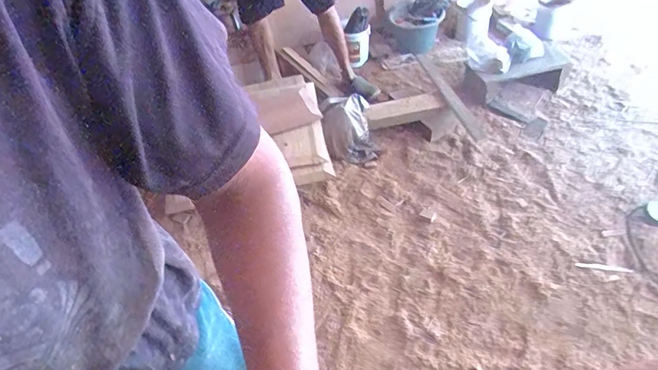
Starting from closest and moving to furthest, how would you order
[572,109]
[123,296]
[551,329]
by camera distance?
[123,296]
[551,329]
[572,109]

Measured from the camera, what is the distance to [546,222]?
1340mm

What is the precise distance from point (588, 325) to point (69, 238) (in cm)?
126.7

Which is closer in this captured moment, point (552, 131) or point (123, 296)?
point (123, 296)

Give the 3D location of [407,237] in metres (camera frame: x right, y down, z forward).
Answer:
(0.255, 0.172, 1.442)

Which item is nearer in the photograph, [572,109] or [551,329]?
[551,329]

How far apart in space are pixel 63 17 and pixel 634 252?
1.408 metres

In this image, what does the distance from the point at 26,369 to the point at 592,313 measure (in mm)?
1272

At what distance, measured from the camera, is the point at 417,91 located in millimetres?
1750

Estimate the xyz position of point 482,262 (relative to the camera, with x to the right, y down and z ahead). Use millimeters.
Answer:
(454, 230, 1311)

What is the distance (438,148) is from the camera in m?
1.665

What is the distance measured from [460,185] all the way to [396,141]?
1.067 feet

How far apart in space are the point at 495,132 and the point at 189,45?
59.62 inches

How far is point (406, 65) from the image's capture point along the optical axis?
185.9 cm

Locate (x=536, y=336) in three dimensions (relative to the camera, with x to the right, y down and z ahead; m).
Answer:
(0.552, 0.403, 1.179)

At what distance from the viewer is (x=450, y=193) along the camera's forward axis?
1.479 m

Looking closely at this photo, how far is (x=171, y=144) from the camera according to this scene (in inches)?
10.68

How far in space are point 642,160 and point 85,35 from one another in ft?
5.039

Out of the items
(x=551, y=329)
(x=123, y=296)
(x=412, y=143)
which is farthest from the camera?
(x=412, y=143)

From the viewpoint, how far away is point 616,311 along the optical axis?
114.7cm

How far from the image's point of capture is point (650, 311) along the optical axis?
1.115m

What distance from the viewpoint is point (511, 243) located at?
52.11 inches
